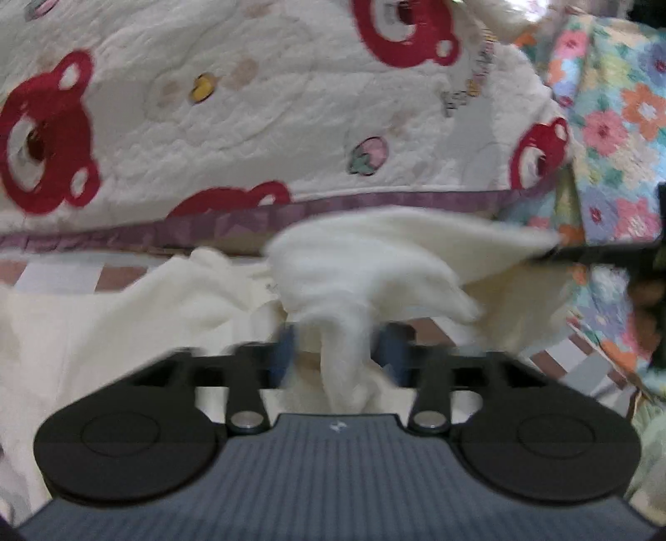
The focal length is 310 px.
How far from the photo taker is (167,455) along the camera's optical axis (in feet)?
0.149

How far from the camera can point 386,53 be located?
15.28 inches

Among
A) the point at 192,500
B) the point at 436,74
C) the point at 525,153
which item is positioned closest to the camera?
the point at 192,500

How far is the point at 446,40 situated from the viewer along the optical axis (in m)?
0.400

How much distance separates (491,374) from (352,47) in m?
0.448

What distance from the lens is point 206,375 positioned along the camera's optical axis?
0.083 meters

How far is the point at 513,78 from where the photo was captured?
0.469 m

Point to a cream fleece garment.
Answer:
(374,266)

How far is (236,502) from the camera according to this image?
0.038 meters

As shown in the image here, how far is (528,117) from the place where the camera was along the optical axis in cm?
51.7

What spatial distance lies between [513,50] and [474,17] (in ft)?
0.407

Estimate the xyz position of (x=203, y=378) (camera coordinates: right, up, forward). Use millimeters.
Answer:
(-40, -34, 82)

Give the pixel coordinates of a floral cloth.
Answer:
[615,137]

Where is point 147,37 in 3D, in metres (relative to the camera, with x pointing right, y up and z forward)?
(-0.242, 0.288, 0.258)

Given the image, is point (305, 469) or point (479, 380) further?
point (479, 380)

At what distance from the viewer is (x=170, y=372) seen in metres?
0.081

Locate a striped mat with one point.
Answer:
(62, 279)

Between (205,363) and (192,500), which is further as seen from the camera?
(205,363)

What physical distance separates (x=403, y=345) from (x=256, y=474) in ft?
0.219

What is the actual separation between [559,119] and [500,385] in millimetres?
756
